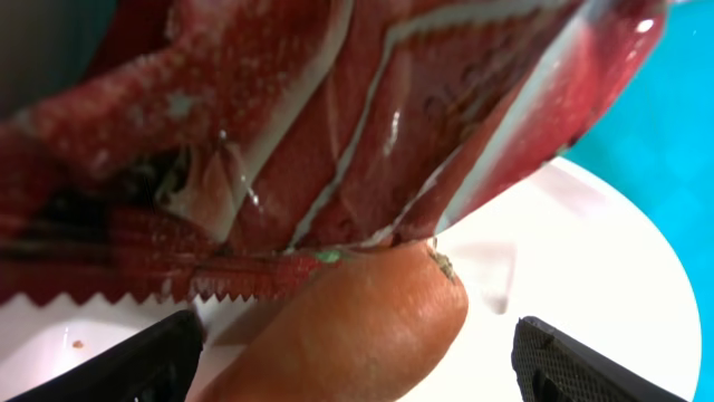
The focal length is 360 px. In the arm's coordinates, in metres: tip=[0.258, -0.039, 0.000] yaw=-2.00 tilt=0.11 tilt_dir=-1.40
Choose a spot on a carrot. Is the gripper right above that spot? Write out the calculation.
Carrot: pixel (358, 340)
Where the gripper would land: (354, 330)
Error right in the image ≈ -0.001 m
Error up in the image ≈ 0.014 m, after correcting for the viewing angle (in raw pixels, the point is below the landing spot)
Image right, in the arm's axes = (cos(yaw), sin(yaw)) = (cos(-2.00), sin(-2.00)) = (-0.416, -0.909)
Image up, in the arm's axes = (-sin(yaw), cos(yaw)) = (0.909, -0.416)
Move = error right · image right + error up · image up = -0.001 · (-0.416, -0.909) + 0.014 · (0.909, -0.416) = (0.013, -0.005) m
Goal = tip + move = (0.258, -0.039) + (0.013, -0.005) = (0.271, -0.044) m
Length of the move = √(0.013² + (-0.005)²) = 0.014 m
Lined up (within 0.02 m)? 0.014 < 0.02, so yes
